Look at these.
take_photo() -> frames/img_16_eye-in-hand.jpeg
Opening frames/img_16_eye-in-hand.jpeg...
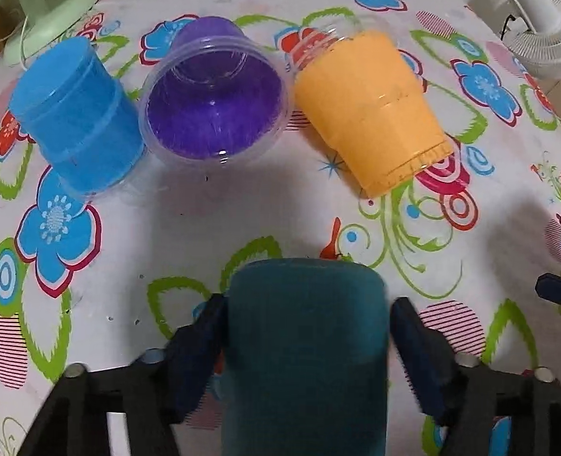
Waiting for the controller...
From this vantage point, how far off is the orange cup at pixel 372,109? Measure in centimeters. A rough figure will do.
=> 12 cm
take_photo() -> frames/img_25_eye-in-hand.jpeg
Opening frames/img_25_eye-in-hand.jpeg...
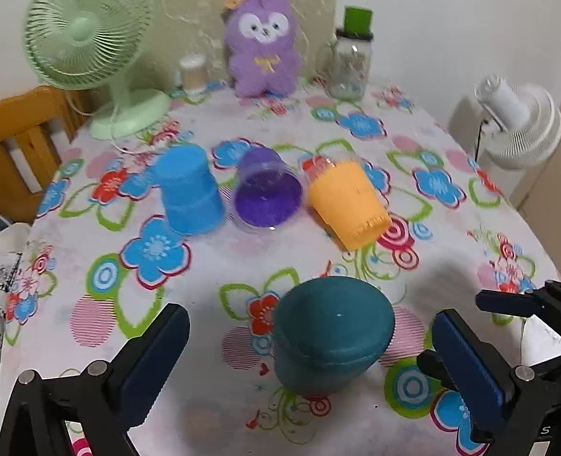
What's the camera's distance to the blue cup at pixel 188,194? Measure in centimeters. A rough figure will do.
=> 27 cm
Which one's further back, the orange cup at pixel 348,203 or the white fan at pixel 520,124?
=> The white fan
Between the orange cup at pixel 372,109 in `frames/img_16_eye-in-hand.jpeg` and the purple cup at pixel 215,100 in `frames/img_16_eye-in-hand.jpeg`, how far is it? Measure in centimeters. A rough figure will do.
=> 10 cm
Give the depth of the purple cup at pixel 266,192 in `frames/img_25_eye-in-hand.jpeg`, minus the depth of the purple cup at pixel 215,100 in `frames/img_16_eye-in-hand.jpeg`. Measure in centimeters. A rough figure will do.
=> 17 cm
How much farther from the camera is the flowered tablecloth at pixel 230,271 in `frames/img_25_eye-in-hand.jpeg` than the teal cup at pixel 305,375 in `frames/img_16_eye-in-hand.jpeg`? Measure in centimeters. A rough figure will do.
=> 19 cm
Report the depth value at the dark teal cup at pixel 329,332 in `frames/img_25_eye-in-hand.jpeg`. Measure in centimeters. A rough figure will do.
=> 13 cm
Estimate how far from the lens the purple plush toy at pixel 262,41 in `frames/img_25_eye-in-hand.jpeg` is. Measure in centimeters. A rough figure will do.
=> 45 cm
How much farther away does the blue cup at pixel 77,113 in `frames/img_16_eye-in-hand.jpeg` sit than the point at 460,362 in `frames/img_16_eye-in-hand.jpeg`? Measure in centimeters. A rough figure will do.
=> 4 cm
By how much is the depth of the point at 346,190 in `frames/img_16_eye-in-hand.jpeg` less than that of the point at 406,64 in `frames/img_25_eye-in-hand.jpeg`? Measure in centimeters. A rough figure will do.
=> 45 cm
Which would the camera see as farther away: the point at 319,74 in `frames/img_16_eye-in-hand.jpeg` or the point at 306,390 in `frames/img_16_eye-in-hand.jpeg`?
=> The point at 319,74 in `frames/img_16_eye-in-hand.jpeg`
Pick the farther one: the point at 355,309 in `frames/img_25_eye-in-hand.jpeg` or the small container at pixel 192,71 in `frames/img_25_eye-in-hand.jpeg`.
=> The small container at pixel 192,71 in `frames/img_25_eye-in-hand.jpeg`
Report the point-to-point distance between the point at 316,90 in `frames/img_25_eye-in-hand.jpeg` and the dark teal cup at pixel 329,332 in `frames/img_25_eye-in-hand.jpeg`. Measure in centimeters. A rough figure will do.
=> 55 cm
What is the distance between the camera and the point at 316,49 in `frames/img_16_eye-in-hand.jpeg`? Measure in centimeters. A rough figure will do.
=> 12 cm
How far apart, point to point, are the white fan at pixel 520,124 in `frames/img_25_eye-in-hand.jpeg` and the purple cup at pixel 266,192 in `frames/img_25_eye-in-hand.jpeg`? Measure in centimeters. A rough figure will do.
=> 74 cm
